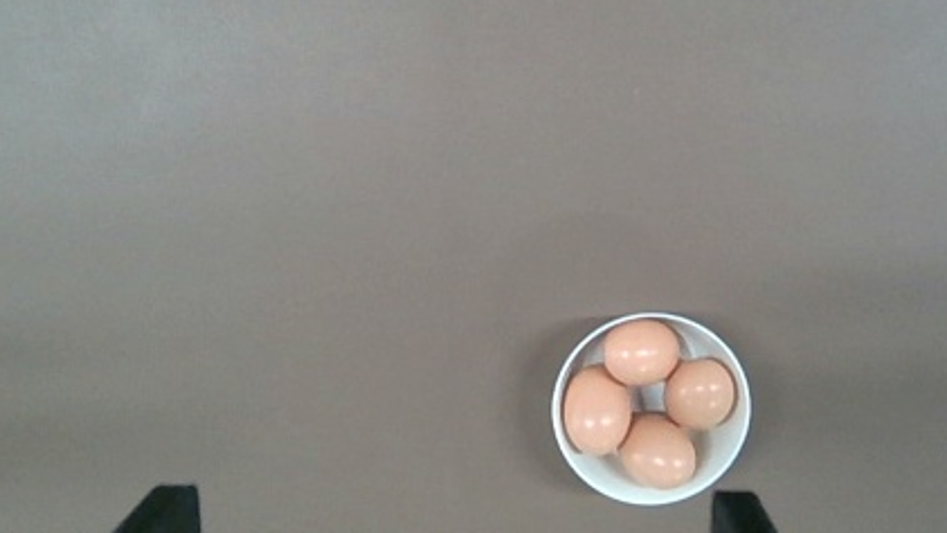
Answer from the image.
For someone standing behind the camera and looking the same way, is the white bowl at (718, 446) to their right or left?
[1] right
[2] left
1
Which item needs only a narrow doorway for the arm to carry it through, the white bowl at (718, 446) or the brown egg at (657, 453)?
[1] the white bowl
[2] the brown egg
2
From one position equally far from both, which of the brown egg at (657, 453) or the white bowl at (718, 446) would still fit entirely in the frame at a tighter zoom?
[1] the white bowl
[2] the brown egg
2
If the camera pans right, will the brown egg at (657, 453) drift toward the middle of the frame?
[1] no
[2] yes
2
